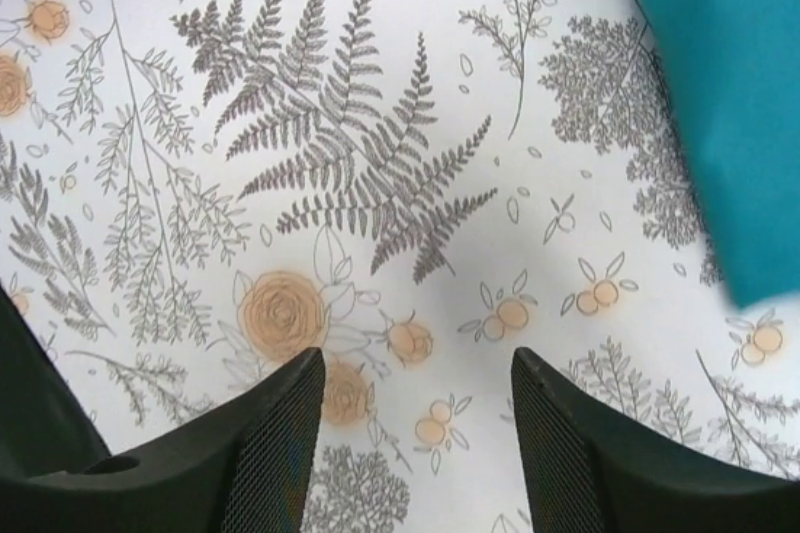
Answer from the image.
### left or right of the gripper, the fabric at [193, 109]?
I'm going with left.

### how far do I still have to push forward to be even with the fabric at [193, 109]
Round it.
Something like 0.14m.

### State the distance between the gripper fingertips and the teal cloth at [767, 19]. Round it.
Roughly 0.15m.

